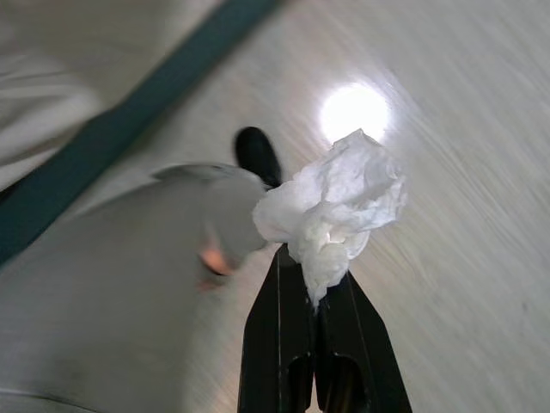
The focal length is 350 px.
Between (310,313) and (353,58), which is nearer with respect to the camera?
(310,313)

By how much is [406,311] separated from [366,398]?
2.127ft

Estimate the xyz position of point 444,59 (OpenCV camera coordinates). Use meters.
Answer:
(0.295, -0.244, 0.603)

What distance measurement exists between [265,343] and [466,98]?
667 millimetres

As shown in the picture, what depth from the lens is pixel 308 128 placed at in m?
0.619

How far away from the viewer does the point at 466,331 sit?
2.110ft

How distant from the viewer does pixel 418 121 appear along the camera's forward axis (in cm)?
61.3

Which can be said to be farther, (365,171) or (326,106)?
(326,106)

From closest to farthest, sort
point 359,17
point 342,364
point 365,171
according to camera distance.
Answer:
point 342,364 → point 365,171 → point 359,17

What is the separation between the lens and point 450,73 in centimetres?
60.4

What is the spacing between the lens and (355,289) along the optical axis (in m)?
0.076

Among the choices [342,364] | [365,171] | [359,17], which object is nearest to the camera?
[342,364]

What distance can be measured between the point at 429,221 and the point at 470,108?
210 mm

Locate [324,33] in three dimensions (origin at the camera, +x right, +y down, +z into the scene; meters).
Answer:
(0.085, -0.289, 0.600)

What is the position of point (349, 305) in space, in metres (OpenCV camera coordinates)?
(0.016, 0.022, 0.073)

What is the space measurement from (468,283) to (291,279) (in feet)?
2.215

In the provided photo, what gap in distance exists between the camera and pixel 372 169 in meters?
0.094

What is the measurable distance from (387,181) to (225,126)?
1.825ft

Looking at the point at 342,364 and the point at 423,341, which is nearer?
the point at 342,364

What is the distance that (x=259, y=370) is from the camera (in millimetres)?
64

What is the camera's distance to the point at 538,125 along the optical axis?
1.990ft

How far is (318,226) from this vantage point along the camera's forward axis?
83 mm
